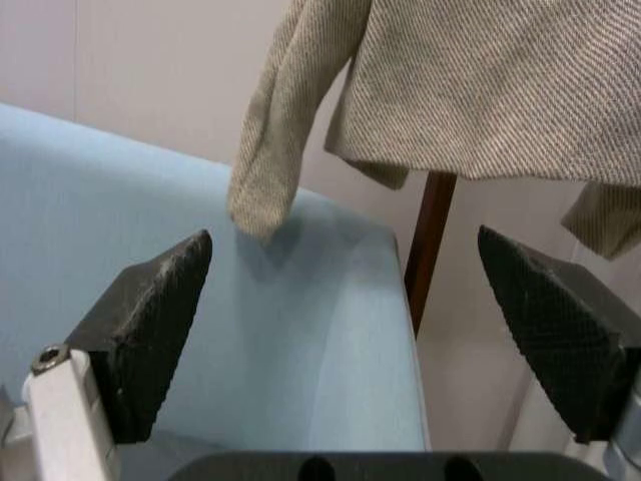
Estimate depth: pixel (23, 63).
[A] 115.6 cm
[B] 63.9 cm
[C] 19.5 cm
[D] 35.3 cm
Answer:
[B]
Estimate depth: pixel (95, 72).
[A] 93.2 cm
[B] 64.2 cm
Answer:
[B]
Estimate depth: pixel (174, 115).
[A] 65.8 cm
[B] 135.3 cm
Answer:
[A]
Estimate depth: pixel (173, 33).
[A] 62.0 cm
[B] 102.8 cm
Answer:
[A]
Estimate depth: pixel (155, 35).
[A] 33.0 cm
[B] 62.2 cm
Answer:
[B]
